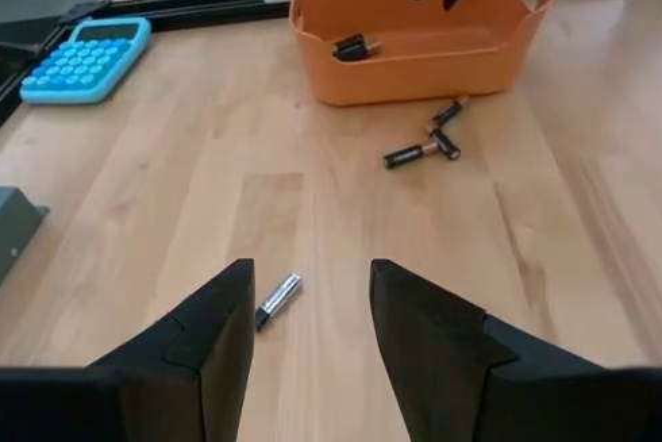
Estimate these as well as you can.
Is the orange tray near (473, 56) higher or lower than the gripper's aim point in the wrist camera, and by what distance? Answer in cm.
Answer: up by 4.7 cm
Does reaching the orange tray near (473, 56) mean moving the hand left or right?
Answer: right
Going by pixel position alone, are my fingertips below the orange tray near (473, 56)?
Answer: yes
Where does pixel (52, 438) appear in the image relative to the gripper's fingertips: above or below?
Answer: below
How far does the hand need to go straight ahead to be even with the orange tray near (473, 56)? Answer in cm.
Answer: around 26.4 cm
